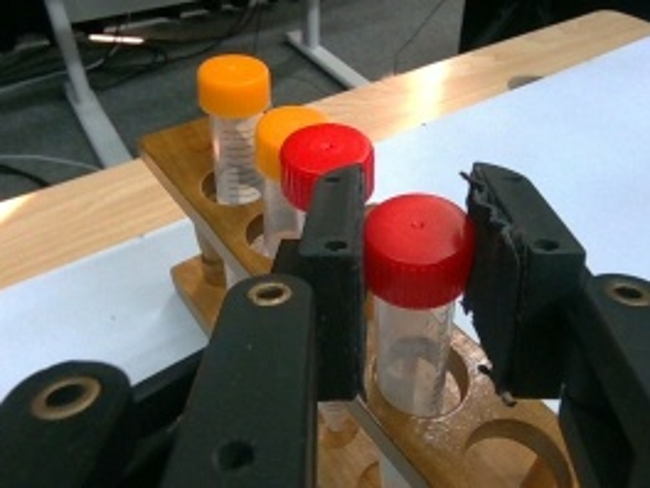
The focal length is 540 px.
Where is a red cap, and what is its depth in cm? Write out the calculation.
Pixel: (419, 240)
Edges: (419, 195), (419, 309)
Size in pixels = 309 - 195 = 114 px
Real size ≈ 1.9 cm
Depth = focal length × real size / size in pixels = 540 × 1.9 / 114 = 9.0 cm
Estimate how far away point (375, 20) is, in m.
2.11
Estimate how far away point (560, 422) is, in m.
0.08
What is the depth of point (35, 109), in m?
1.51
